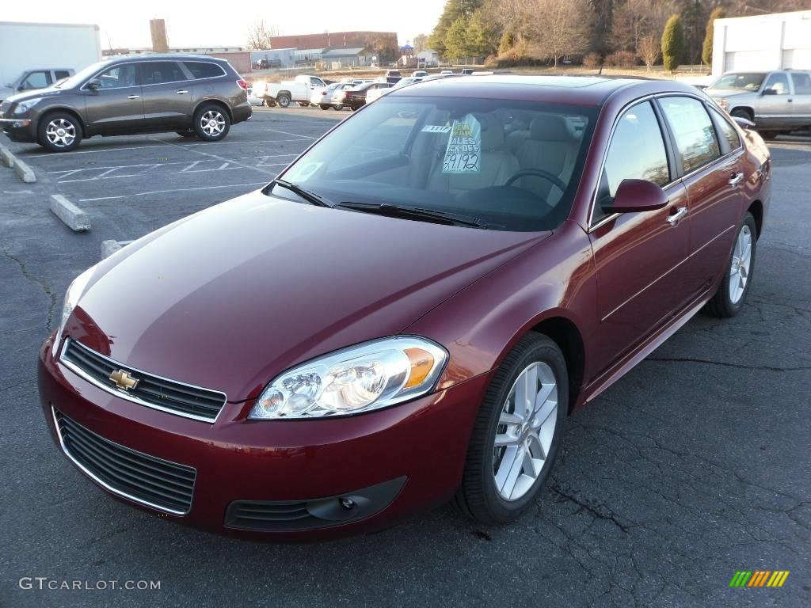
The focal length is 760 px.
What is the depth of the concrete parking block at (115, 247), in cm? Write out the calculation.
Endpoints: (102, 258), (133, 241)
True span ≈ 26.4 cm
Apparent span = √((133 - 102)² + (258 - 241)²) = 35 px
Depth = focal length · true span / apparent span = 760 · 26.4 / 35 = 573.3 cm
